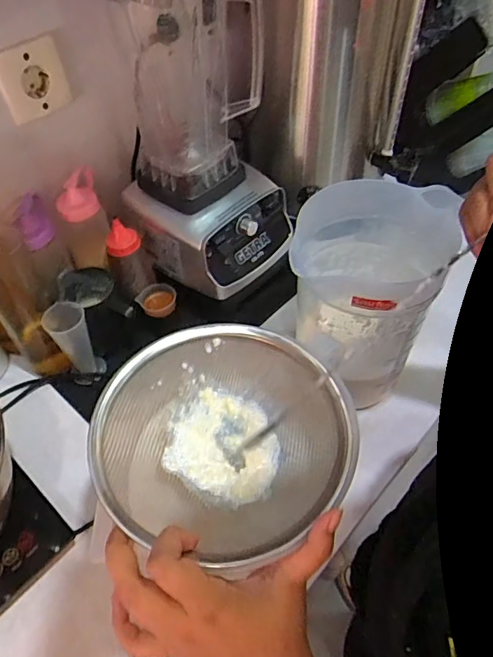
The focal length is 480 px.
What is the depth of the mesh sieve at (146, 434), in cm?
38.4
